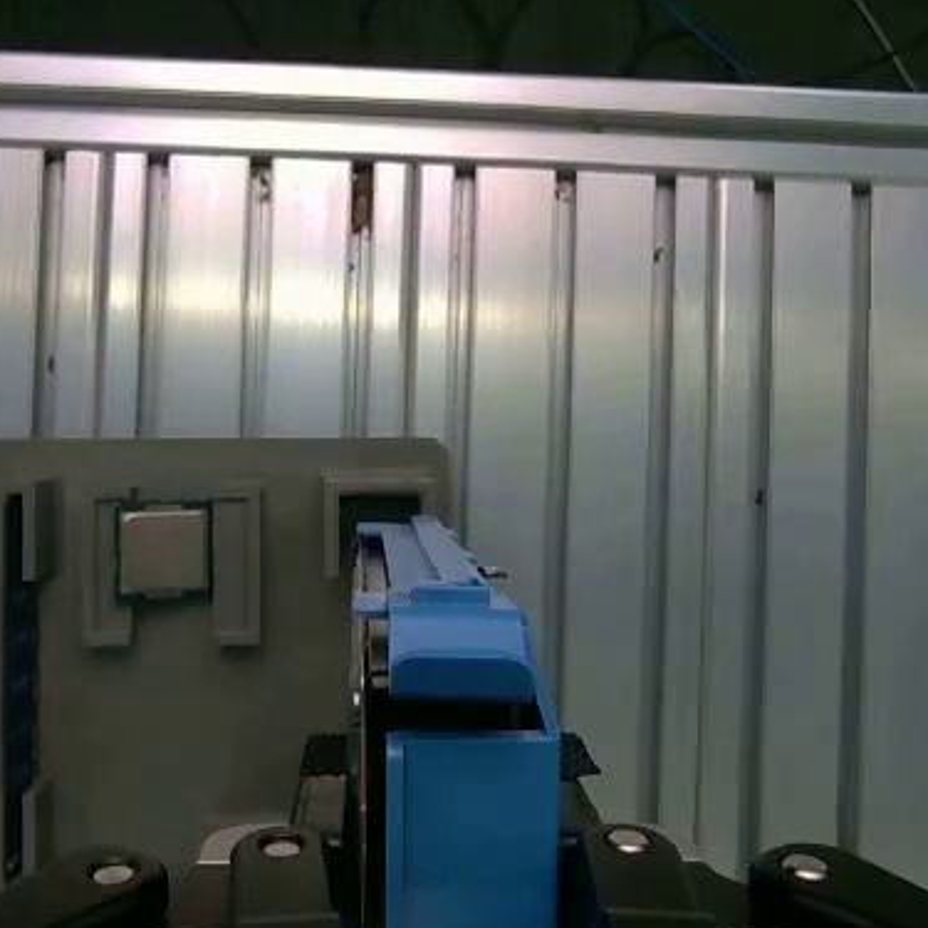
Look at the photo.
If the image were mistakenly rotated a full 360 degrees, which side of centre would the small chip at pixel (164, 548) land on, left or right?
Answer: Left
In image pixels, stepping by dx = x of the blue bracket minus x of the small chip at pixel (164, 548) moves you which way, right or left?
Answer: Right
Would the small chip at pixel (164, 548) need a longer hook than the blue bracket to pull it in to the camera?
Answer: Yes
